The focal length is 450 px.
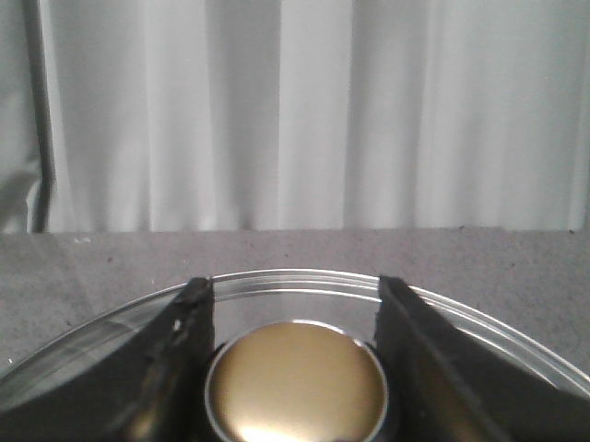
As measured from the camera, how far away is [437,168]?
0.57 metres

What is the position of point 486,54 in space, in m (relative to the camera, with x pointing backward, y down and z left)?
(-0.518, -0.167, -0.216)

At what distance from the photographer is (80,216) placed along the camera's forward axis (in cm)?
65.5

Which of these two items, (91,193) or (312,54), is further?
(91,193)

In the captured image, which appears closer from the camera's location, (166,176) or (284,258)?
(284,258)

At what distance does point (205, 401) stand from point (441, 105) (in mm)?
528

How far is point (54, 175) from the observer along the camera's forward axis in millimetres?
640

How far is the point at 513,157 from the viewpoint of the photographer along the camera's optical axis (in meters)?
0.55

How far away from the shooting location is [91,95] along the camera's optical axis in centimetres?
60.0

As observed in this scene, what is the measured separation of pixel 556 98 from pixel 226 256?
1.376ft

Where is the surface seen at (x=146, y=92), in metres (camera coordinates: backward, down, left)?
(-0.596, -0.144, 0.195)

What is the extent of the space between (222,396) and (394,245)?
1.608 feet

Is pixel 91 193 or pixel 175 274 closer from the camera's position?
pixel 175 274

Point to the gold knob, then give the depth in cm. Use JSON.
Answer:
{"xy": [295, 382], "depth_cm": 8.8}

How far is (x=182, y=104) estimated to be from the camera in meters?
0.58

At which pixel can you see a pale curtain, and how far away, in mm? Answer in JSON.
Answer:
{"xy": [304, 111], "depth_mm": 565}

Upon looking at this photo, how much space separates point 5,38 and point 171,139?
232mm

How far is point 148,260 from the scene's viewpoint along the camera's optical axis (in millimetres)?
563

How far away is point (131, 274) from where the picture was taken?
52.8cm
